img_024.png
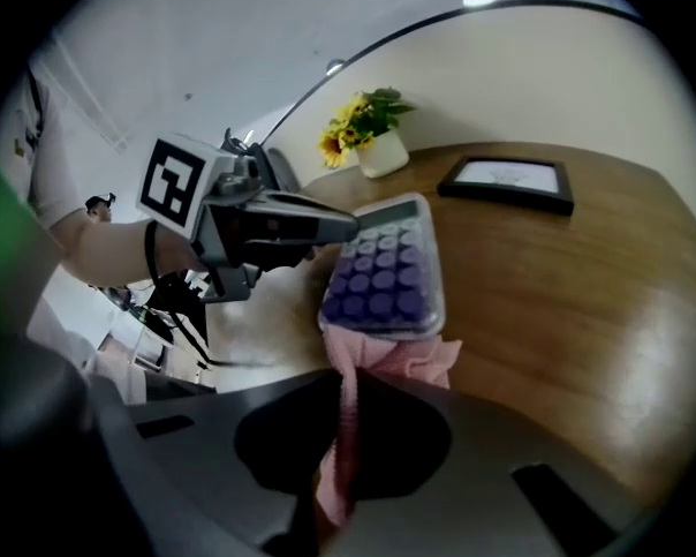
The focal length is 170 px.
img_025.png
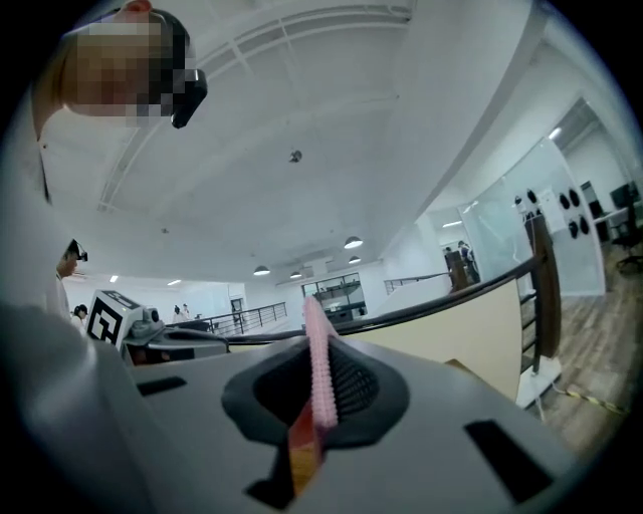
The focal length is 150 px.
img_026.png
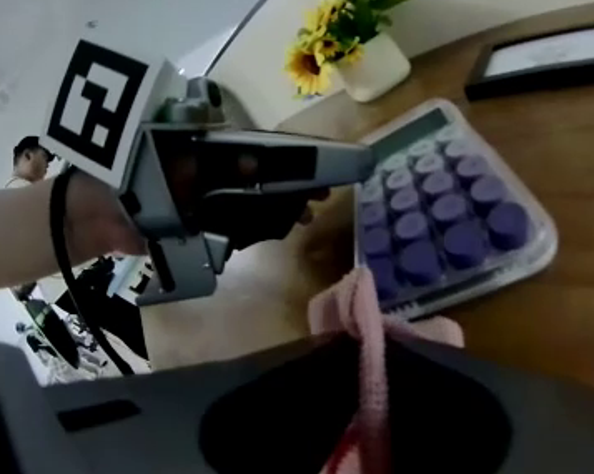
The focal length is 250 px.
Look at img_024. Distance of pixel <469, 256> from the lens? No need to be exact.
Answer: Roughly 0.13 m
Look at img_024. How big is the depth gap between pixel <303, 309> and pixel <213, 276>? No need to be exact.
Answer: Roughly 0.05 m
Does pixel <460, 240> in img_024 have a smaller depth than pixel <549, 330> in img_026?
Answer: No
